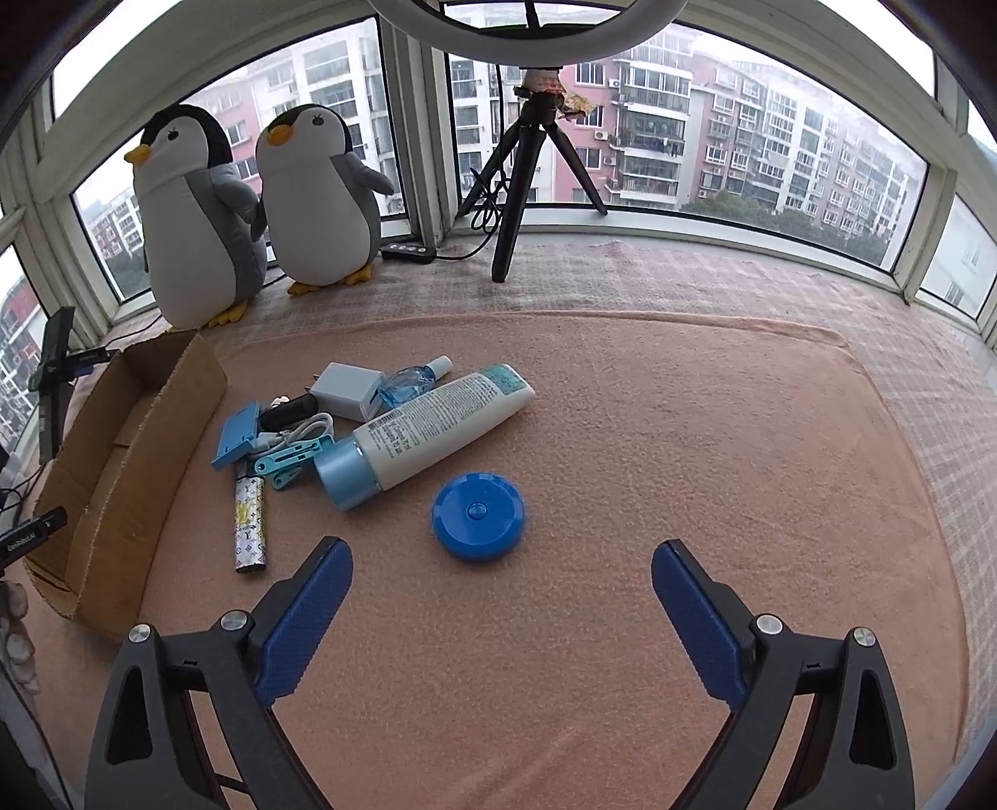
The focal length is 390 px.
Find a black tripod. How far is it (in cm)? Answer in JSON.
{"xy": [538, 113], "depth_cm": 26.8}
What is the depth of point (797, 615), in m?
0.16
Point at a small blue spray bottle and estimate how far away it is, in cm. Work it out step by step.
Pixel: (413, 381)
Endpoints: (380, 397), (451, 362)
Apparent size = sqrt((451 - 380)^2 + (397 - 362)^2) = 79 px
Real size: about 5.7 cm
Depth = focal length * real size / apparent size = 390 * 5.7 / 79 = 28.1 cm
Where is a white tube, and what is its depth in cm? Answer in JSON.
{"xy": [396, 445], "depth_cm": 21.0}
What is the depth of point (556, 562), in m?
0.19
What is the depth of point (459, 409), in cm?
22.7
